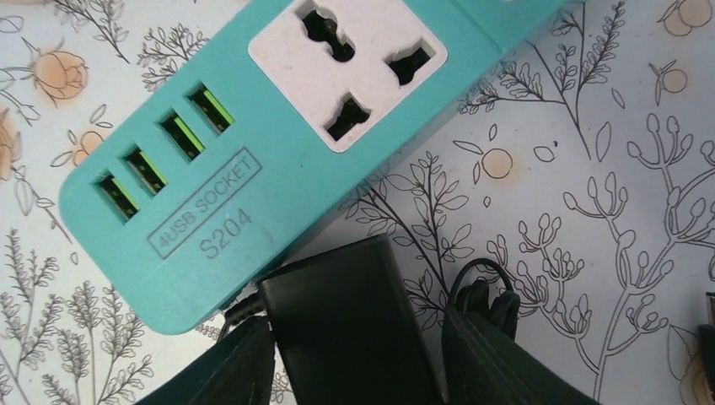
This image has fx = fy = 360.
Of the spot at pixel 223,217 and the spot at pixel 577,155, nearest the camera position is the spot at pixel 223,217.
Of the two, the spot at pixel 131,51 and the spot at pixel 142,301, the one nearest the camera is the spot at pixel 142,301.
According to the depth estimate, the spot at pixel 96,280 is 12 centimetres from the camera.
